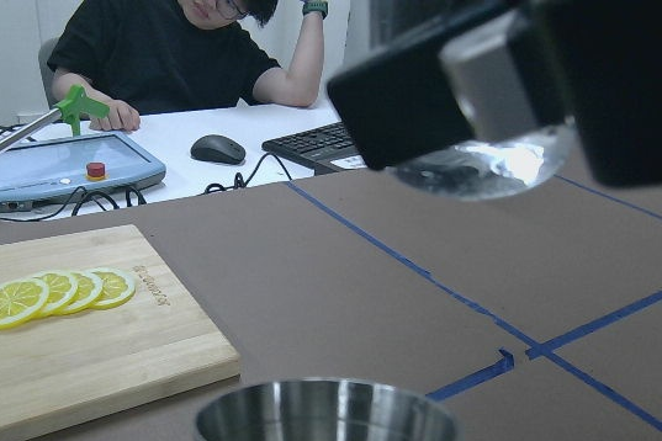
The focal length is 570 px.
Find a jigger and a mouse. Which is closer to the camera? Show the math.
Jigger: at (339, 436), depth ≈ 15.0 cm
Mouse: at (211, 148), depth ≈ 108.2 cm
Depths: 15.0 < 108.2
Closer: jigger
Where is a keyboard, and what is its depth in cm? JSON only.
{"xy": [314, 147], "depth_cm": 115.1}
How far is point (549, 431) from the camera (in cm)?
39.5
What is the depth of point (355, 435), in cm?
14.9
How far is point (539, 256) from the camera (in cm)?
62.1
